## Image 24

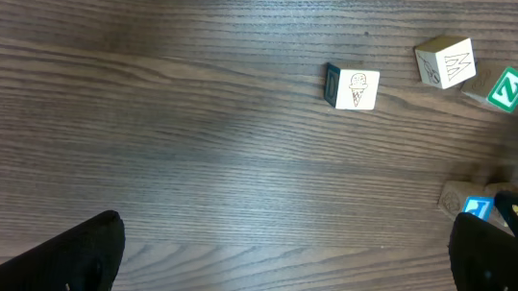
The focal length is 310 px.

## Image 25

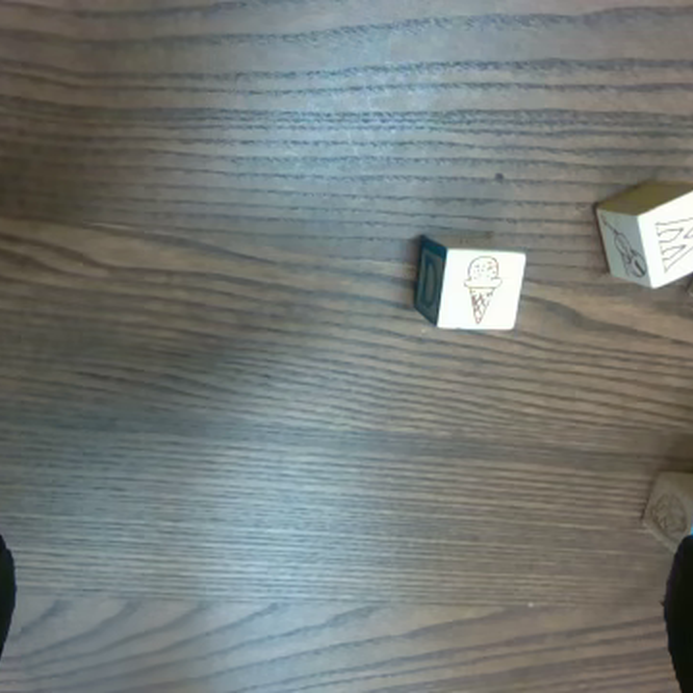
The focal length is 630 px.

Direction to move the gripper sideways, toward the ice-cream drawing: right.
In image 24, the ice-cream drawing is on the right.
